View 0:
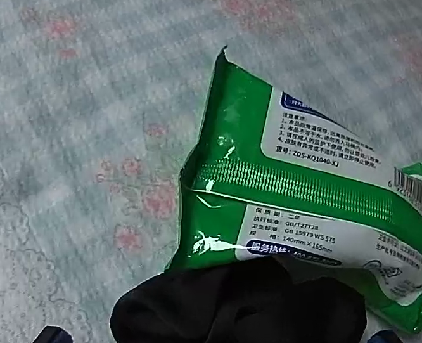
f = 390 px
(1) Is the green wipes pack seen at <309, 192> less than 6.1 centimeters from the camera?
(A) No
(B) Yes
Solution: A
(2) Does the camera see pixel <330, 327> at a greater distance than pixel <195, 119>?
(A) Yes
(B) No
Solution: B
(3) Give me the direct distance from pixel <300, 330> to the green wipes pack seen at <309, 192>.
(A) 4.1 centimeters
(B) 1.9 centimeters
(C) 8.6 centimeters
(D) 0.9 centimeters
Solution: A
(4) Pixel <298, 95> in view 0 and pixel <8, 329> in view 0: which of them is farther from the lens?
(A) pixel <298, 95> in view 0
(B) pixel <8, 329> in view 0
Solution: A
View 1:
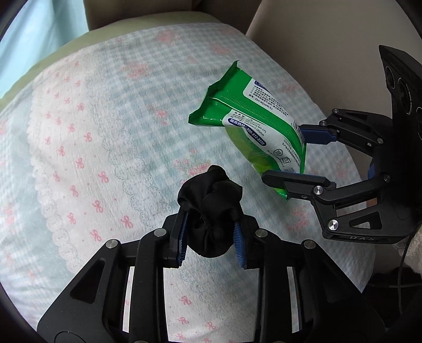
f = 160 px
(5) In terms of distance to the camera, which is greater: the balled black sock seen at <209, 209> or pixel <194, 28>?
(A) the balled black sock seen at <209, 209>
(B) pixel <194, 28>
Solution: B
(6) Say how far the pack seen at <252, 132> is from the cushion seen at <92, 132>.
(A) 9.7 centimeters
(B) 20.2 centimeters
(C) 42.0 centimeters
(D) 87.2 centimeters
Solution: B
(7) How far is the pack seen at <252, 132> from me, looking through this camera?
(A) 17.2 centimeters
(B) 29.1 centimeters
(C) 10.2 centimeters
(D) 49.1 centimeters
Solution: C
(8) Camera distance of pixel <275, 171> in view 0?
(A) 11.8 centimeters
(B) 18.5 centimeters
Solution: A
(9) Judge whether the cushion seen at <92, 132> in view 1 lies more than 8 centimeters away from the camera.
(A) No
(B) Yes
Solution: B
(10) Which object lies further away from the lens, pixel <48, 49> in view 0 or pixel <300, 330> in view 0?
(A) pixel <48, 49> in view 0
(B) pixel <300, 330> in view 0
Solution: A
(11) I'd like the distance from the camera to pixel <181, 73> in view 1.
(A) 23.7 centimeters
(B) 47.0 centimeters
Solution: A
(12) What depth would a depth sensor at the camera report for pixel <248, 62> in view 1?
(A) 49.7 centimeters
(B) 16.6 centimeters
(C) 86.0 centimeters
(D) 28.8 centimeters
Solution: D
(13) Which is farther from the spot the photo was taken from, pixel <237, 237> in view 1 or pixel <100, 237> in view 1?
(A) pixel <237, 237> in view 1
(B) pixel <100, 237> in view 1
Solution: B
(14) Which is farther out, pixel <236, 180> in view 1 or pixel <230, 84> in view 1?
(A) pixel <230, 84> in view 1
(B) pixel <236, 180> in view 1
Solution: B
